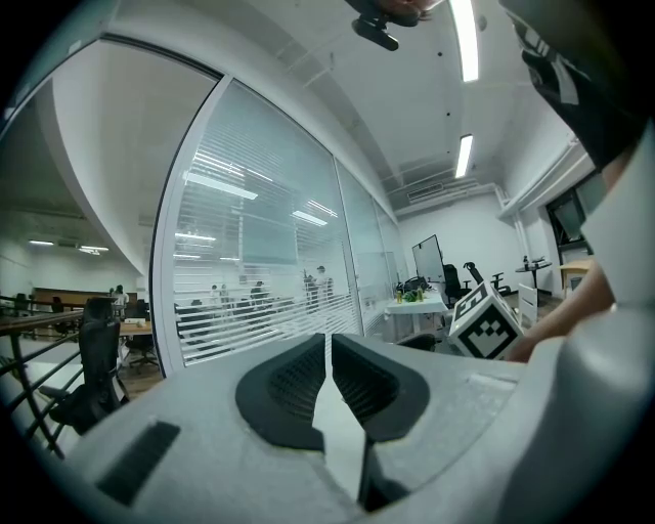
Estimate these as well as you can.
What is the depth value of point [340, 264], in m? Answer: 1.060 metres.
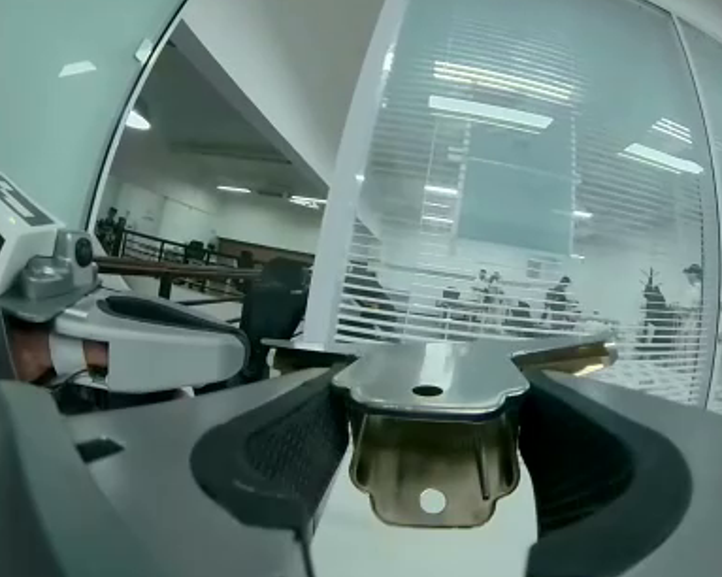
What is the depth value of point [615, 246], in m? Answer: 0.513 metres.
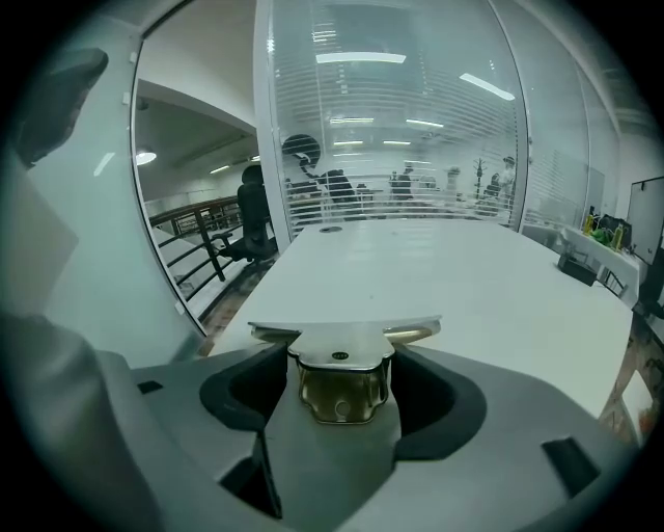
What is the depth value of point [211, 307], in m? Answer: 1.341 metres.
